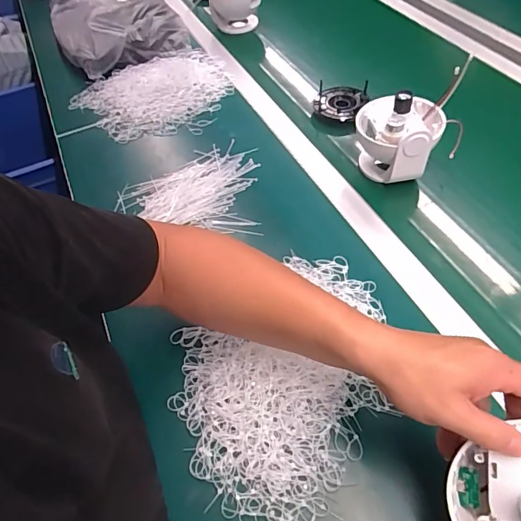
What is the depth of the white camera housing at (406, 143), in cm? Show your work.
Edge pixels: (402, 91), (402, 182)
Actual size ~ 13.2 cm
Size in the image = 182 - 91 = 91 px
Focal length ~ 420 px
Distance = focal length * actual size / size in the image = 420 * 13.2 / 91 = 60.9 cm
